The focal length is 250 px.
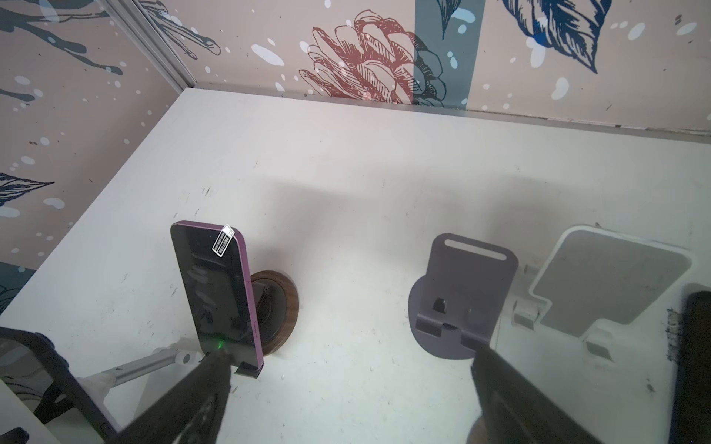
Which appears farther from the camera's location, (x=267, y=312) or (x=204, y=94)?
(x=204, y=94)

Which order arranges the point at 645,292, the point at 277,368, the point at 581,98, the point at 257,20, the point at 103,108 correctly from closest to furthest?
the point at 645,292
the point at 277,368
the point at 581,98
the point at 257,20
the point at 103,108

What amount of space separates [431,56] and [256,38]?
0.316 meters

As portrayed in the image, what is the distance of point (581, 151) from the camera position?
0.316 m

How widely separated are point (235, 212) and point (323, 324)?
215mm

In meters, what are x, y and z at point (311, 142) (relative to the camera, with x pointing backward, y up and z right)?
(-0.416, 0.120, -0.069)

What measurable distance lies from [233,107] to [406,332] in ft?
1.634

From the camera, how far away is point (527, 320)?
0.694 ft

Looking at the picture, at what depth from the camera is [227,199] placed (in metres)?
0.399

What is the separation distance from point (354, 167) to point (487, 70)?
227 millimetres

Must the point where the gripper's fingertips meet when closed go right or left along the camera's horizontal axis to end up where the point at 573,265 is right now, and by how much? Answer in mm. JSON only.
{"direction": "right", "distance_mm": 152}

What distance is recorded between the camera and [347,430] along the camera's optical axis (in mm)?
241

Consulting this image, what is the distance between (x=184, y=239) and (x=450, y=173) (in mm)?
313

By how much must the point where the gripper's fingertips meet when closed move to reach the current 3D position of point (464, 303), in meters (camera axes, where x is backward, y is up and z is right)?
(-0.106, -0.013, 0.089)

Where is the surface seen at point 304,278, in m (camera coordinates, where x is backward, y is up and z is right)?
(-0.317, -0.070, -0.062)

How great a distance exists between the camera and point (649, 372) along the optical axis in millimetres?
216

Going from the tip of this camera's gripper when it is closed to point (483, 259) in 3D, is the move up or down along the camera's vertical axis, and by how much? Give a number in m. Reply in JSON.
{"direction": "up", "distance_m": 0.023}

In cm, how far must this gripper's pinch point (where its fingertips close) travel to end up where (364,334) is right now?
19.2

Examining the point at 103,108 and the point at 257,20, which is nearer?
the point at 257,20

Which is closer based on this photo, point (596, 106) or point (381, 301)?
point (381, 301)

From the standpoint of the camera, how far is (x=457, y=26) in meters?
0.327

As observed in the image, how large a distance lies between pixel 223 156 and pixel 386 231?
0.322 meters

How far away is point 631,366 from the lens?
0.219 meters

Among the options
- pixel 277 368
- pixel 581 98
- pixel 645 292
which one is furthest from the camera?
pixel 581 98

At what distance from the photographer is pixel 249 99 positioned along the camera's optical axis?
0.502m

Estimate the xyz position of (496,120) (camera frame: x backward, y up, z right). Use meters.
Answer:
(-0.363, 0.134, 0.209)

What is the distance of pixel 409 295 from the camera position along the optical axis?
28.3 centimetres
